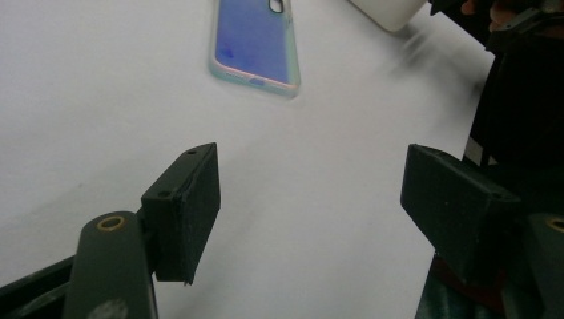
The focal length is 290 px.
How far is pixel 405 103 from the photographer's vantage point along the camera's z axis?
302 mm

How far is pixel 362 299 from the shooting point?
171 mm

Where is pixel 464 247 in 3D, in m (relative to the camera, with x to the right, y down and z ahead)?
(0.048, 0.023, 0.075)

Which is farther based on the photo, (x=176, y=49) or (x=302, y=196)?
(x=176, y=49)

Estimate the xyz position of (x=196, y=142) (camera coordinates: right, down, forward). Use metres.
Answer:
(-0.054, -0.011, 0.181)

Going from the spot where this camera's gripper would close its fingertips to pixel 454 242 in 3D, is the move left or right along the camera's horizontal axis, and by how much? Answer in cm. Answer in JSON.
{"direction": "right", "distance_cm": 3.8}

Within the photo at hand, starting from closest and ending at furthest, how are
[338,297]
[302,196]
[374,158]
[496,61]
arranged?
[338,297], [302,196], [374,158], [496,61]

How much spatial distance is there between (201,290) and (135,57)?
15.6cm

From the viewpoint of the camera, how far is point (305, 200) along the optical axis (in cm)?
19.1

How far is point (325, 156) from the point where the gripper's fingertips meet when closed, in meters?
0.110

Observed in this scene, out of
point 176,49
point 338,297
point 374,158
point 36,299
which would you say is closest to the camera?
point 36,299

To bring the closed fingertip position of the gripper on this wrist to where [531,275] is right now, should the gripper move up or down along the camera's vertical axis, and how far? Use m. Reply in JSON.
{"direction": "down", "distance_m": 0.023}

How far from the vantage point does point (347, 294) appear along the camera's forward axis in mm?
170

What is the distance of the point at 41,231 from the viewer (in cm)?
12.7

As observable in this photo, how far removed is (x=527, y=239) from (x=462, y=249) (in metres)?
0.016

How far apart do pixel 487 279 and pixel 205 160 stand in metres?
0.084

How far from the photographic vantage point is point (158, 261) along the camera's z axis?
7.1 cm

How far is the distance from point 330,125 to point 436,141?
0.128 m

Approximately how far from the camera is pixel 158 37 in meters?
0.213

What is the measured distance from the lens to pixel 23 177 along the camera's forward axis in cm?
13.5

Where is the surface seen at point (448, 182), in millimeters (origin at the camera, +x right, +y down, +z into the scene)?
(48, 7, 83)

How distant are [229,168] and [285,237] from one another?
2.15 inches

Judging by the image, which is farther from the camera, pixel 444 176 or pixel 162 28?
pixel 162 28

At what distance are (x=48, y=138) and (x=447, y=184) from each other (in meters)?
0.181

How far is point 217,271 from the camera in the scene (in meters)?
0.147

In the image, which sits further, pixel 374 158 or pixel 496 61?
pixel 496 61

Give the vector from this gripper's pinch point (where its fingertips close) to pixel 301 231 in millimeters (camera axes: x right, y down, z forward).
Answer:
(2, 43, 67)
